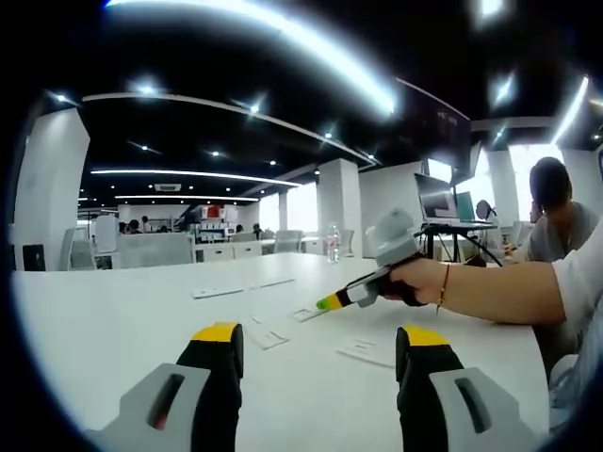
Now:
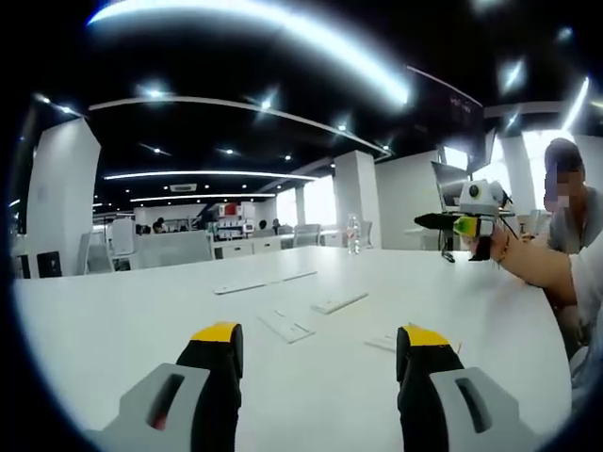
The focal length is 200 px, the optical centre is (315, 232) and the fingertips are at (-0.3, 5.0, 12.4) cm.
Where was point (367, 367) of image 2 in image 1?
[345, 375]
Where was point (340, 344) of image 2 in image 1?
[313, 351]
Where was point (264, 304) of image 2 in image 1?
[242, 310]
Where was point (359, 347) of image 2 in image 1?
[332, 355]
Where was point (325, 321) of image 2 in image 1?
[299, 329]
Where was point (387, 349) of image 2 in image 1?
[359, 359]
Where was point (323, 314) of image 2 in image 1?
[298, 322]
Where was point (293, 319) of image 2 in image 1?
[268, 326]
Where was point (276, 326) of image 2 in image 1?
[252, 332]
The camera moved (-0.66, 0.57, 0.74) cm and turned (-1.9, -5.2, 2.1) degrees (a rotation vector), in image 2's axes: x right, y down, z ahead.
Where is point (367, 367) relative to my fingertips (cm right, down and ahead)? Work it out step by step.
Match in image 1: (345, 375)
Lens distortion: too large to triangulate
Estimated depth ≈ 15.1 cm
Right of the camera ≈ 4.9 cm
Down from the camera ≈ 12.6 cm
From the fingertips = (right, down, depth) − fingertips = (4.9, 12.6, 15.1) − (-0.3, 5.0, 12.4) = (5.2, 7.6, 2.7) cm
Between the fingers? no
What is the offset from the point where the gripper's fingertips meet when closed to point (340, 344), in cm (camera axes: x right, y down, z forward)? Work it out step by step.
Match in image 1: (313, 351)
Lens distortion: too large to triangulate
Estimated depth ≈ 20.0 cm
Right of the camera ≈ 2.8 cm
Down from the camera ≈ 12.6 cm
From the fingertips = (right, down, depth) − fingertips = (2.8, 12.6, 20.0) − (-0.3, 5.0, 12.4) = (3.1, 7.6, 7.6) cm
Between the fingers? no
